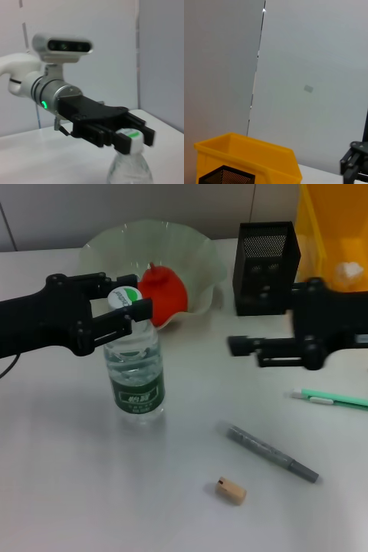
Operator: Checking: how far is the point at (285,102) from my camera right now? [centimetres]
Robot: It's roughly 82 centimetres from the lens.
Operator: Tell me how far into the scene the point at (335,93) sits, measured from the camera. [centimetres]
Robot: About 78 centimetres.
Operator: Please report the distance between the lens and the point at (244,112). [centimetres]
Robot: About 82 centimetres from the camera.
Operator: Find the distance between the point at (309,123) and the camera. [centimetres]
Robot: The depth is 81 centimetres.
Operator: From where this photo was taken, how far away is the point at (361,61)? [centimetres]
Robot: Around 76 centimetres.
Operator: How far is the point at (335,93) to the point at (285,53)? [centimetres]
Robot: Around 22 centimetres.
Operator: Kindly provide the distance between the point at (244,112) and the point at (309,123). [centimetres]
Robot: Best guess: 23 centimetres.
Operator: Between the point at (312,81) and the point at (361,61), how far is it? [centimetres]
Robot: approx 17 centimetres
